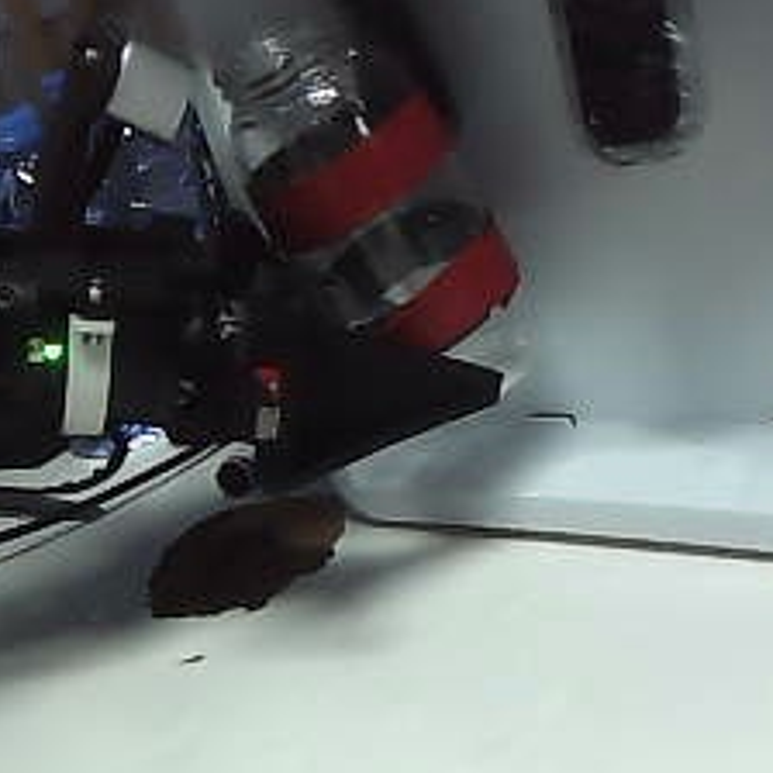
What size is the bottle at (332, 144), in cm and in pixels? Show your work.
Real size ≈ 10.8 cm
Endpoints: (253, 38), (471, 328)
Size in pixels = √((471 − 253)² + (328 − 38)²) = 363 px
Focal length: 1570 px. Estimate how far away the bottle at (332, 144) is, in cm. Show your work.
Distance from the camera = focal length × real size ÷ size in pixels = 1570 × 10.8 ÷ 363 = 46.7 cm
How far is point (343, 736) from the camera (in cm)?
46.3
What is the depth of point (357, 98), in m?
0.462
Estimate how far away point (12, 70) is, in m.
2.252
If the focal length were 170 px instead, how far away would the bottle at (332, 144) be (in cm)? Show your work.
Distance from the camera = focal length × real size ÷ size in pixels = 170 × 10.8 ÷ 363 = 5.1 cm
